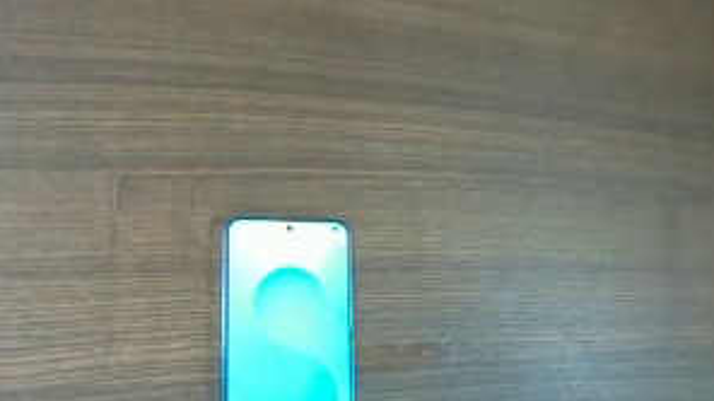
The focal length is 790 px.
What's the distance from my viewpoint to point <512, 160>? approx. 50 centimeters
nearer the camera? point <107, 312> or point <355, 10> point <107, 312>
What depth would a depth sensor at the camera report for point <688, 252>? approx. 54 centimeters
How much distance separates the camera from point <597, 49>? approx. 54 centimeters
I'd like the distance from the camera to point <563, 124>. approx. 52 centimeters
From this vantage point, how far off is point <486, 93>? approx. 50 centimeters
